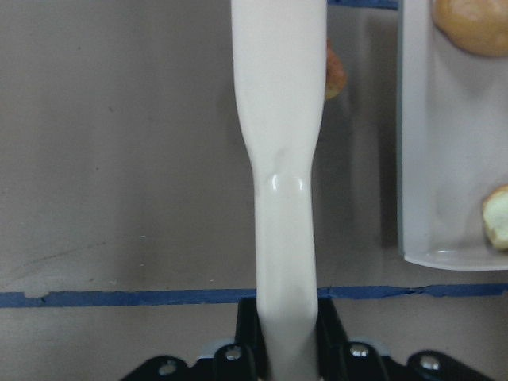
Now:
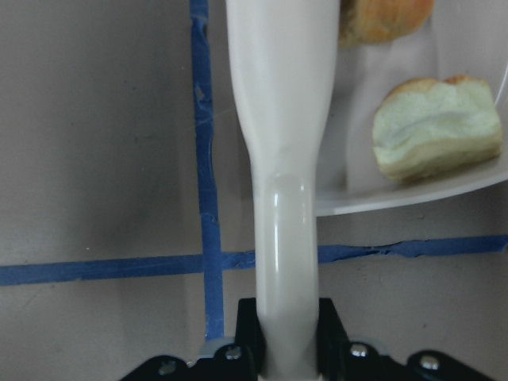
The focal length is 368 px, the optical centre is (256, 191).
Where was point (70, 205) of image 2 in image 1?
[201, 248]
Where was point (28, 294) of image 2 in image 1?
[167, 312]
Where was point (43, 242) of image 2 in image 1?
[180, 274]
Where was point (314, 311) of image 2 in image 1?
moved
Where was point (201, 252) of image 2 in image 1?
hidden
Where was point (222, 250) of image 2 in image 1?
hidden
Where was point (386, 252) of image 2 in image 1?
[420, 293]
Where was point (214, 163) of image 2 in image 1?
hidden
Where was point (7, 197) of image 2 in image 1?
[157, 240]
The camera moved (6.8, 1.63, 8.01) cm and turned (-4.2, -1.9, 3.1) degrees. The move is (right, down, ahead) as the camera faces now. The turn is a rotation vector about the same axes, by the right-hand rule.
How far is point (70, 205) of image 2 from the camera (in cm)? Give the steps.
In image 1: (201, 248)
Lens distortion: small
With the camera's turn undone = (201, 248) rotated by (4.2, 1.9, -3.1) degrees = (216, 223)
Disparity in x = 216 - 70 = 146 px
Pixels from centre = 216 - 256 = -40 px
Depth = (focal length · move right - pixels from centre · move ahead) / disparity = (368 · 6.8 - (-40) · 8.01) / 146 = (2502.4 - (-320.4)) / 146 = 2822.8 / 146 = 19.3 cm
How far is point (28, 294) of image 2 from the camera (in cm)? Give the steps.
In image 1: (167, 312)
Lens distortion: small
With the camera's turn undone = (167, 312) rotated by (4.2, 1.9, -3.1) degrees = (187, 286)
Disparity in x = 187 - 28 = 159 px
Pixels from centre = 187 - 256 = -69 px
Depth = (focal length · move right - pixels from centre · move ahead) / disparity = (368 · 6.8 - (-69) · 8.01) / 159 = (2502.4 - (-552.69)) / 159 = 3055.09 / 159 = 19.2 cm
